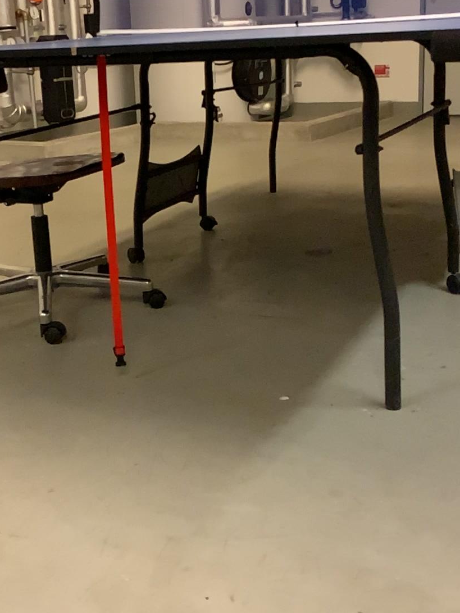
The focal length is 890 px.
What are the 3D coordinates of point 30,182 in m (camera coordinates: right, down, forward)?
(-0.54, -0.33, 2.38)

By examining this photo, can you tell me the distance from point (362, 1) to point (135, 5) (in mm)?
923

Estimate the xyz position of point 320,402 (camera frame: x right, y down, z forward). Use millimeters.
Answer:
(188, 197, 1901)

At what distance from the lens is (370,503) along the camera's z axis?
151 cm

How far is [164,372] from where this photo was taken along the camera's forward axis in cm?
208

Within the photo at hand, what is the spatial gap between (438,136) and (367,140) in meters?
0.82

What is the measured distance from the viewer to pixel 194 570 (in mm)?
1336

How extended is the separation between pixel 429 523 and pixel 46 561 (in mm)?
592

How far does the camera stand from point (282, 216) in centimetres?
361

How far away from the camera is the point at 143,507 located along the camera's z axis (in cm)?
151

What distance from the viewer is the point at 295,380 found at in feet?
6.61

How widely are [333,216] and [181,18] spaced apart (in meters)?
1.06

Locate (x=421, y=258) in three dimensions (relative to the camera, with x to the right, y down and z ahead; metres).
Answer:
(0.62, -0.16, 2.95)

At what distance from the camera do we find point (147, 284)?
2747 mm

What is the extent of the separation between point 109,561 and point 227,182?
305cm

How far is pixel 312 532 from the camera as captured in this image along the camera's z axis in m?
1.43

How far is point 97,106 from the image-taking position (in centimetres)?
245
